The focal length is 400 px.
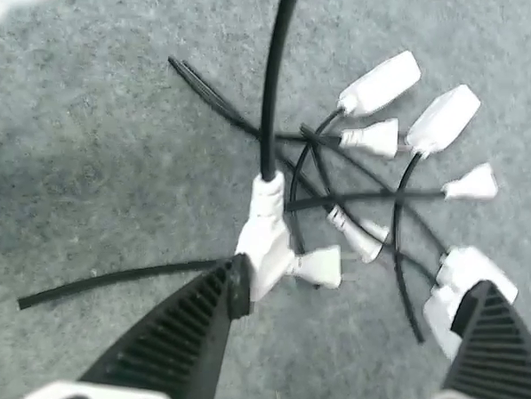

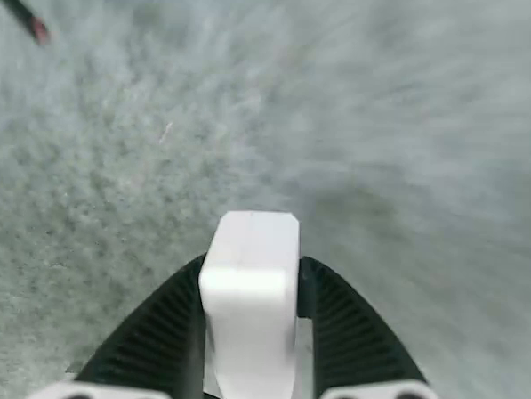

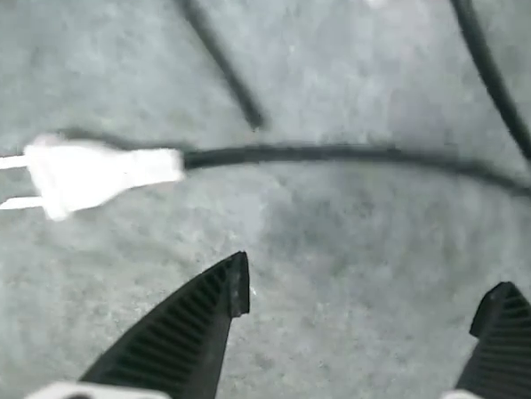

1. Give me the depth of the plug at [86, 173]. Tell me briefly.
About 127 millimetres from the camera.
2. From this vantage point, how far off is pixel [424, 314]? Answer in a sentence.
I'd estimate 148 millimetres.
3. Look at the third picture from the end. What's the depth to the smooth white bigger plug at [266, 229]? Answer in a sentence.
It's 136 millimetres away.
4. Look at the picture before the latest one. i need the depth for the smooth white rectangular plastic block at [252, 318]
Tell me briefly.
About 107 millimetres from the camera.
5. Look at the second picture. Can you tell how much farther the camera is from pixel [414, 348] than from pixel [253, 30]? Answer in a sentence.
That's about 51 millimetres.
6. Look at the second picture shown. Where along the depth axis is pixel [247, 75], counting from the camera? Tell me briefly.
Somewhere near 120 millimetres.
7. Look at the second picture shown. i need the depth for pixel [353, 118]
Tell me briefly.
Maybe 122 millimetres.
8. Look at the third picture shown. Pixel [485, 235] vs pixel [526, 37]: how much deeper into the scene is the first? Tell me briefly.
Looks like 24 millimetres.
